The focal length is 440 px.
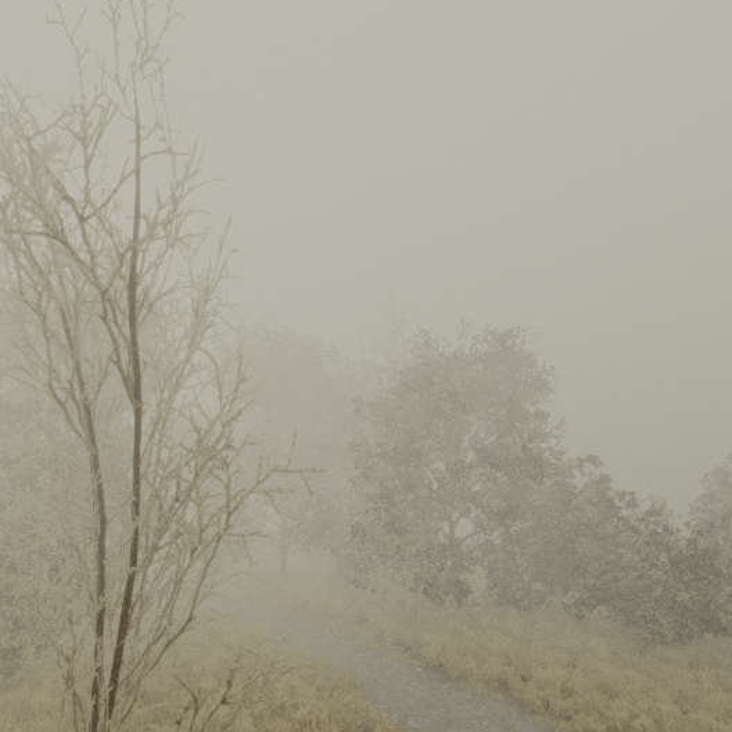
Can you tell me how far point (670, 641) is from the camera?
1476cm

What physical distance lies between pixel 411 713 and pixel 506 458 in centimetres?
894

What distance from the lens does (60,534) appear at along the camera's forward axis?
506 inches

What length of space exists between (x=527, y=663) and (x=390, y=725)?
5.67 metres

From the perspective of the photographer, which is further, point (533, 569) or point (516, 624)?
point (533, 569)

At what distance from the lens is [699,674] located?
12423 millimetres

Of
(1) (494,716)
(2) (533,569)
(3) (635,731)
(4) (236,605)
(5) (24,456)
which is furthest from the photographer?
(4) (236,605)

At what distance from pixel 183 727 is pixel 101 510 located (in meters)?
5.66

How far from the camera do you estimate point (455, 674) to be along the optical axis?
12341 mm

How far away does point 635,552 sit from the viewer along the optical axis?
15880mm

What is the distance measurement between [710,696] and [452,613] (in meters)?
9.00

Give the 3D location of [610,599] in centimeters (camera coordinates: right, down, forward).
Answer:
(871, 842, 1632)

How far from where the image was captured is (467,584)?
15.9 meters

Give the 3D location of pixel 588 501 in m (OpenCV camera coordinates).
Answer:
(8.53, 5.28, 17.57)

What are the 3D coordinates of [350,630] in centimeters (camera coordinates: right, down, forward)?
(-67, 1029, 1711)

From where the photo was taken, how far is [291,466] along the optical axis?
2931 centimetres

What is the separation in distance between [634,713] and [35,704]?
12665 mm

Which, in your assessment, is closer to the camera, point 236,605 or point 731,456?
point 236,605

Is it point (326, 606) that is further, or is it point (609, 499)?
point (326, 606)

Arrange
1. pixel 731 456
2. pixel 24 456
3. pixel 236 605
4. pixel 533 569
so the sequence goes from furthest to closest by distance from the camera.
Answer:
pixel 731 456 > pixel 236 605 > pixel 533 569 > pixel 24 456

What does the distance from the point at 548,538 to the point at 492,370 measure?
773 cm

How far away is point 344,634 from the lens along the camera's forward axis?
16.5 m

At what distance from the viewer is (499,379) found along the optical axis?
20070 millimetres
